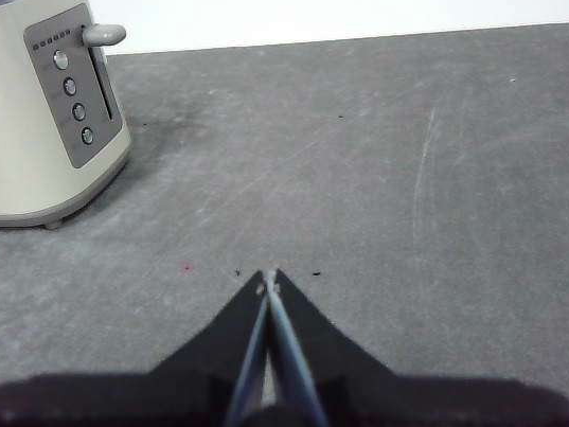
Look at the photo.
The range from the camera to the toaster at (12, 96) is 32.6 cm.
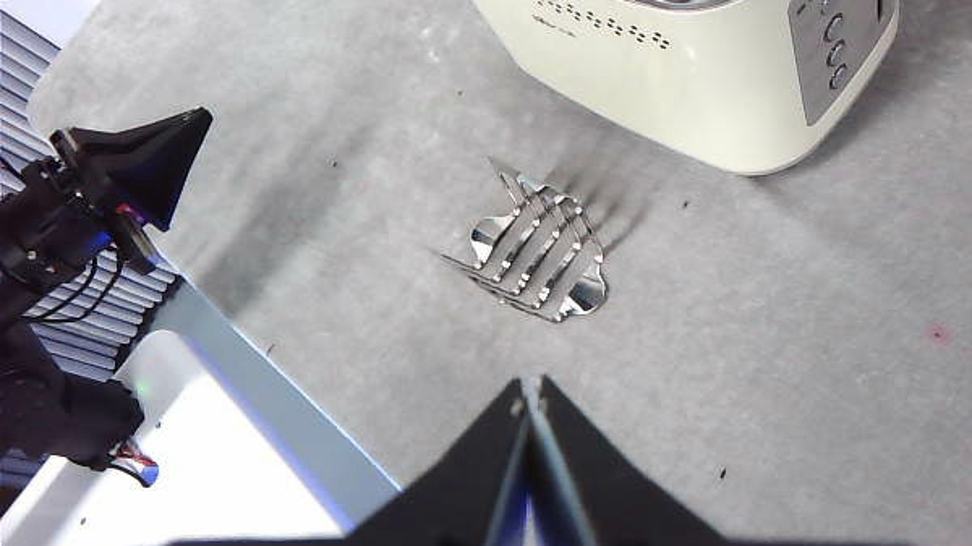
The range from the camera to the rack at (538, 250) is 49.6 cm.
